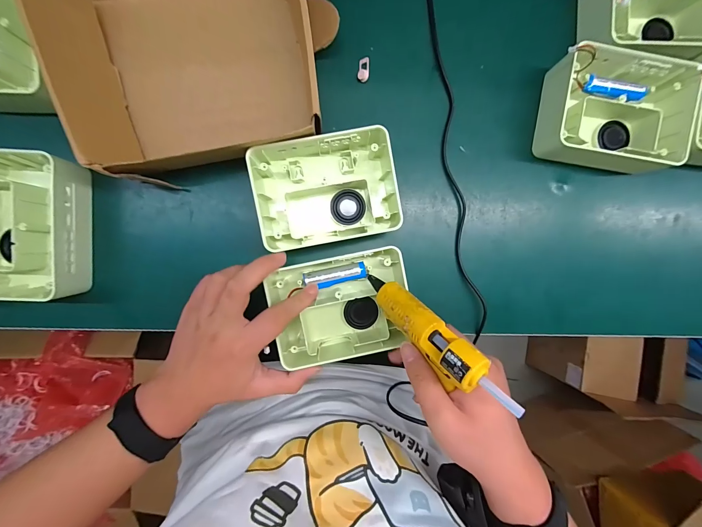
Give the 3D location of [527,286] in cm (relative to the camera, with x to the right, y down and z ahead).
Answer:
(21.4, 2.8, 37.0)

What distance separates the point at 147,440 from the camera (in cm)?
27.8

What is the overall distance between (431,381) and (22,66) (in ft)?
1.630

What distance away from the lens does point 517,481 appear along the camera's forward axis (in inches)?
9.80

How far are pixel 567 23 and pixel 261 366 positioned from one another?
0.514 m

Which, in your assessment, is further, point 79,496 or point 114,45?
point 114,45

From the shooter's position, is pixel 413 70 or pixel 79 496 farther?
pixel 413 70

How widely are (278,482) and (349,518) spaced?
2.79 inches

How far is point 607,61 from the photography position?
0.326 m

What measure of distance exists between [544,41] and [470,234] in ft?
0.781

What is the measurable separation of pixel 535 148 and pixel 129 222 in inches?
18.55

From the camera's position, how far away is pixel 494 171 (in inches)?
14.08

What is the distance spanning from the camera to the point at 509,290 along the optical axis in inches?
14.54

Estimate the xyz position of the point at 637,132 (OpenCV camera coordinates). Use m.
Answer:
(0.325, -0.149, 0.346)

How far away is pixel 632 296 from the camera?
382mm

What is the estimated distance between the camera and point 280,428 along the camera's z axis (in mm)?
346

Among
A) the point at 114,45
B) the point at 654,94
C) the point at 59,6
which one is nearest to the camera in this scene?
the point at 59,6

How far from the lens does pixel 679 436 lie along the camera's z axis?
78.0cm

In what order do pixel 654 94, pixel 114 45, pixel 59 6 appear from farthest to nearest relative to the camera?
pixel 654 94
pixel 114 45
pixel 59 6

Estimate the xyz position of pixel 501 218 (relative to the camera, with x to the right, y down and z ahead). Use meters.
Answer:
(0.178, -0.054, 0.362)

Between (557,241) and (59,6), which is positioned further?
(557,241)

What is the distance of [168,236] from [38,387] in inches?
27.77

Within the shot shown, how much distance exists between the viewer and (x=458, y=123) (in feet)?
1.144
